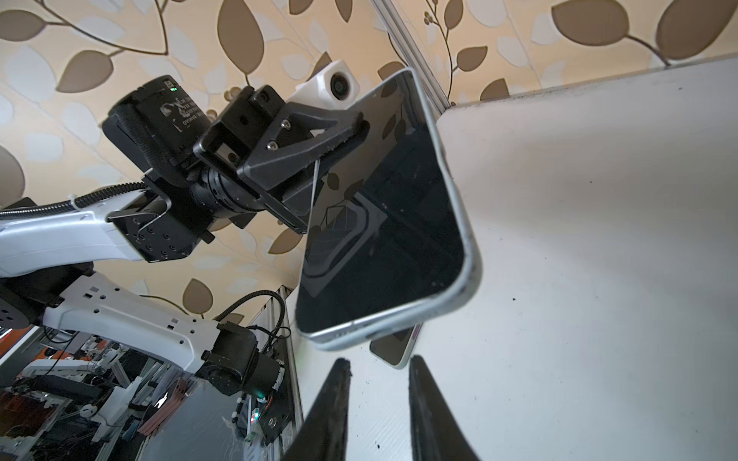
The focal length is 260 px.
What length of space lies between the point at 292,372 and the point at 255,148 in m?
0.449

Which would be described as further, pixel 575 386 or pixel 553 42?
pixel 553 42

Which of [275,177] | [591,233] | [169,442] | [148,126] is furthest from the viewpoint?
[169,442]

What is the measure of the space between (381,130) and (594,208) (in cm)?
30.5

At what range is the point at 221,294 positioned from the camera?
726 mm

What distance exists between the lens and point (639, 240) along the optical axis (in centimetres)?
25.7

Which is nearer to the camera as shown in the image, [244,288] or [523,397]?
[523,397]

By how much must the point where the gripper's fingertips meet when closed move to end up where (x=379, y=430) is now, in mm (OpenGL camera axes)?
(2, -184, -219)

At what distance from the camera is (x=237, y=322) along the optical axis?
2.471ft

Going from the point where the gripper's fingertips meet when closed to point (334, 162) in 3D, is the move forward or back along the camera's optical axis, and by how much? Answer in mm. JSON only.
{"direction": "forward", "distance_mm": 58}

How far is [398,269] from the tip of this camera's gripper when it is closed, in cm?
3.9

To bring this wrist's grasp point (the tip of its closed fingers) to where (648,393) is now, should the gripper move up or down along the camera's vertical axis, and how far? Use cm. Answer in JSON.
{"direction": "down", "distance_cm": 6.9}

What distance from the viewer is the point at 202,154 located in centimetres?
17.0

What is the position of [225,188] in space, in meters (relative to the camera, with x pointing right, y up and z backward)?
(-0.128, 0.028, -0.216)

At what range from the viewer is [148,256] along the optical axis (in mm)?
254

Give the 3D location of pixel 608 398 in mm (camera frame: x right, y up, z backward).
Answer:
(184, -130, -206)

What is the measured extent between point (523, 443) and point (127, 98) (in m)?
0.410

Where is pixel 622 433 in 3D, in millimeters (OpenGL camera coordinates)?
(180, -145, -191)

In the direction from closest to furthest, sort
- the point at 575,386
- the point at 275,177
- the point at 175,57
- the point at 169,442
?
1. the point at 275,177
2. the point at 575,386
3. the point at 175,57
4. the point at 169,442

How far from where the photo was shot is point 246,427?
45.3 centimetres

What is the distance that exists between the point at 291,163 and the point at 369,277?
10.7 centimetres

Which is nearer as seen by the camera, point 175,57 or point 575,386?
point 575,386

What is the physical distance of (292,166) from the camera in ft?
0.549

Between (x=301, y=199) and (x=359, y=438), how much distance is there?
0.996 feet

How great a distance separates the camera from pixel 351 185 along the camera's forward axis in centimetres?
12.8

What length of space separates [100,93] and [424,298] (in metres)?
0.793

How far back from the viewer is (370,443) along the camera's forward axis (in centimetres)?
31.1
